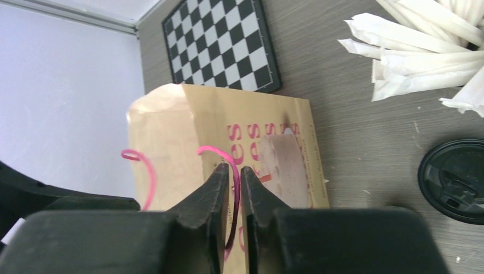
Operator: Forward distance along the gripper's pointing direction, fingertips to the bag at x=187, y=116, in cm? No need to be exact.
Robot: Roughly 9 centimeters.
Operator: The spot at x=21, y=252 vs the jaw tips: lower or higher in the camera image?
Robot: The spot at x=21, y=252 is lower in the camera image.
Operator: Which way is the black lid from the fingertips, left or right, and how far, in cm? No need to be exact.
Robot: 25 centimeters right.
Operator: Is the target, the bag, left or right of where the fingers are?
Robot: Left for the bag.
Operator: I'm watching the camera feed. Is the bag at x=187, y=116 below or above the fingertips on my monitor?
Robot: The bag at x=187, y=116 appears above the fingertips in the picture.
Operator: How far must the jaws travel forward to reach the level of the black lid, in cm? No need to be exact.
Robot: 7 centimeters.
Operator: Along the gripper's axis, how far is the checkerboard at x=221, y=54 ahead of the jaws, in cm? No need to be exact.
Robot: 40 centimeters more.
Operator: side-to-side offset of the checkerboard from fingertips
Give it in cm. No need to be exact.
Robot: Estimate: 3 centimeters left.
